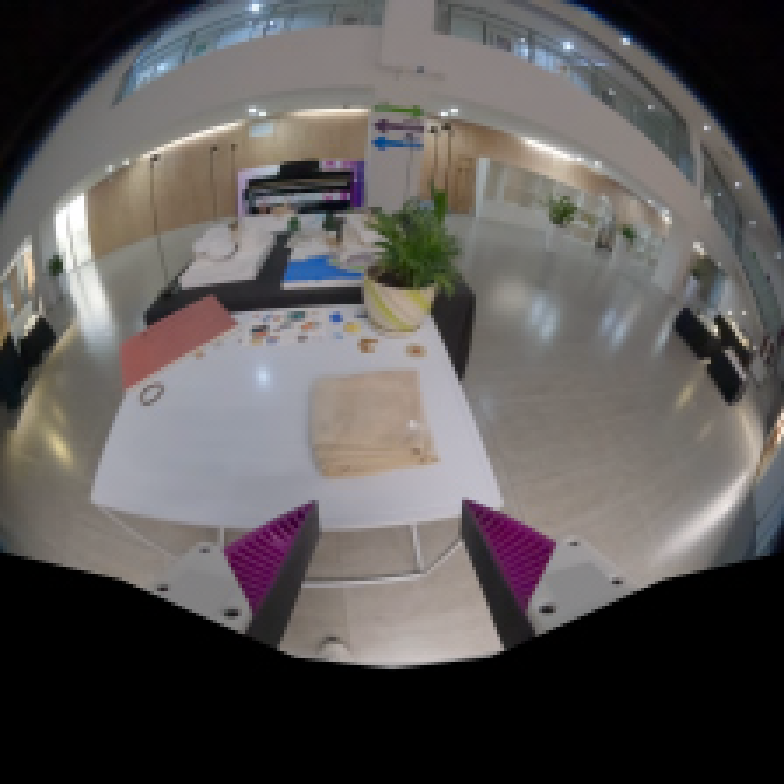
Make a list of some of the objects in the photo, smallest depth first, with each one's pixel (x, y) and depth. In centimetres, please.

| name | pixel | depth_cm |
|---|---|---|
| folded beige cloth | [362, 425] | 52.3 |
| potted green plant | [418, 250] | 61.0 |
| red folder | [194, 327] | 72.2 |
| potted green plant | [330, 225] | 148.2 |
| potted green plant | [561, 208] | 374.6 |

